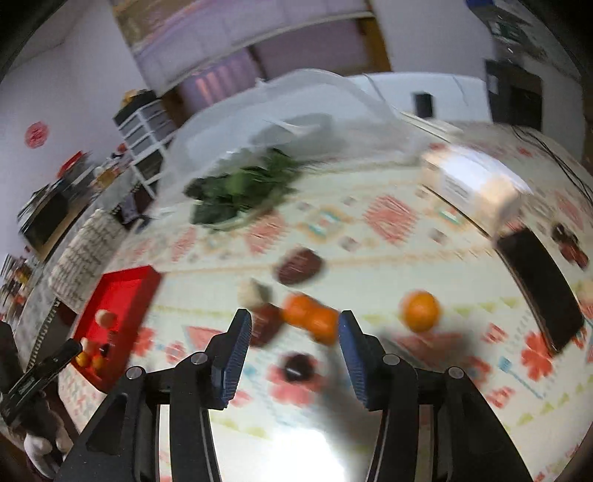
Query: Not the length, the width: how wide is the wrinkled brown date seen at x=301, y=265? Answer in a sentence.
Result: I'd say 1.4 inches.
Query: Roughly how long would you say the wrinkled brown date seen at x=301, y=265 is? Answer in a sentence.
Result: It comes to about 2.0 inches.
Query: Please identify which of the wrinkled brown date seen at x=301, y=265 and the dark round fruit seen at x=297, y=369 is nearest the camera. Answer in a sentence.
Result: The dark round fruit is in front.
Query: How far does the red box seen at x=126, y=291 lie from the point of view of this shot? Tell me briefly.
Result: 14.8 inches.
